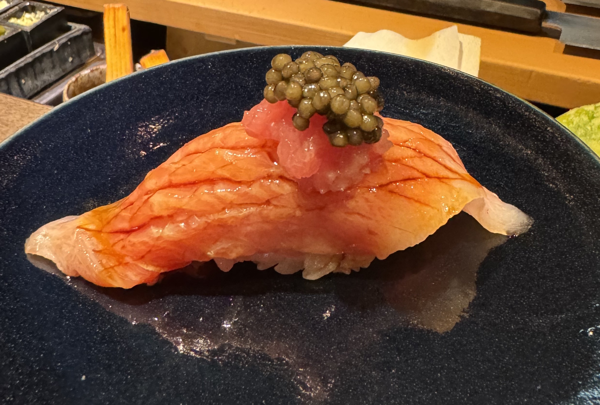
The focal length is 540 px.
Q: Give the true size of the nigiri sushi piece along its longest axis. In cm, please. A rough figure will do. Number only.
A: 8
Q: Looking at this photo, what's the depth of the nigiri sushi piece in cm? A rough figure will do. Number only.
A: 9
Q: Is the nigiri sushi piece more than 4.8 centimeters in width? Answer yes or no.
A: no
